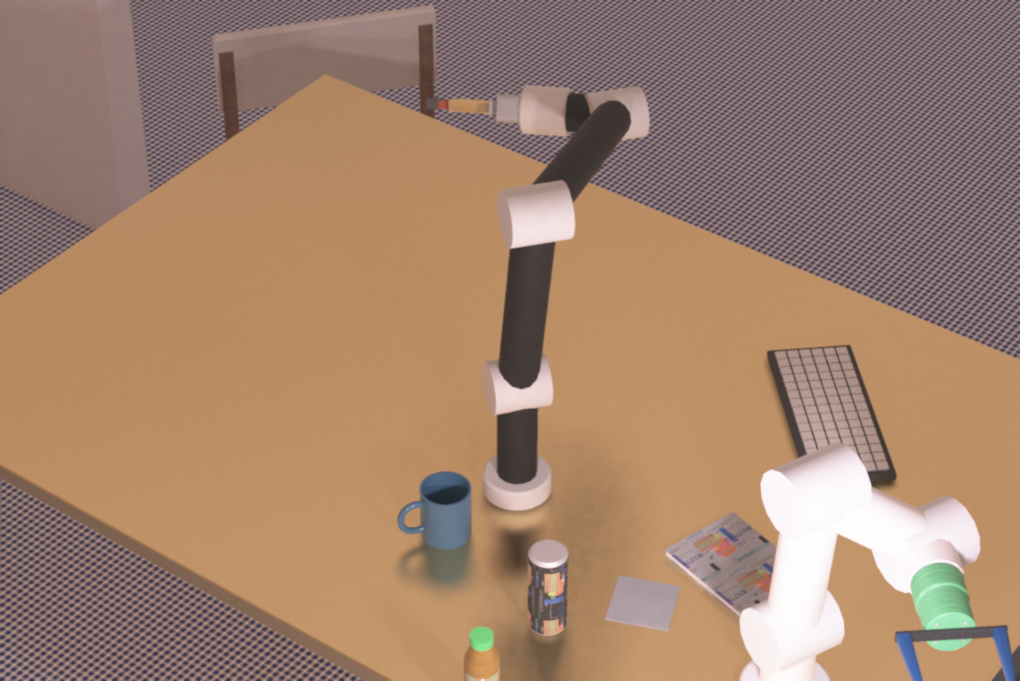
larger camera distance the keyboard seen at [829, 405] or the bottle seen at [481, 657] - The keyboard.
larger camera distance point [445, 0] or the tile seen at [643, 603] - Point [445, 0].
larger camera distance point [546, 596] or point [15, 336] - Point [15, 336].
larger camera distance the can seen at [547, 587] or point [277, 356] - Point [277, 356].
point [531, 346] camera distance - 3.25 metres.
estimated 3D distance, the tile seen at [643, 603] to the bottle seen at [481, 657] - 0.32 metres.
